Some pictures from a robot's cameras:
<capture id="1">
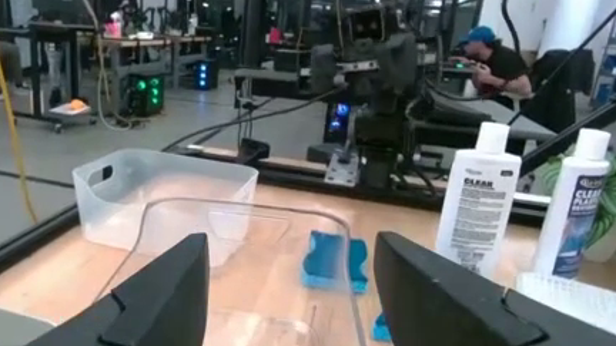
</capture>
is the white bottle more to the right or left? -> right
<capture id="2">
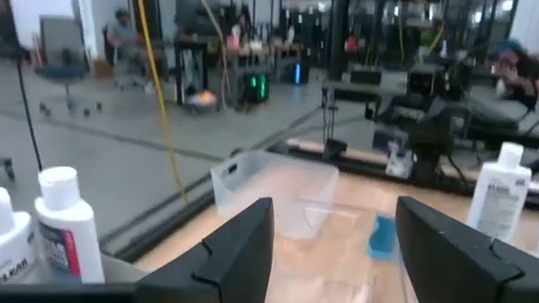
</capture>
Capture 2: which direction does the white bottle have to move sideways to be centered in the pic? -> right
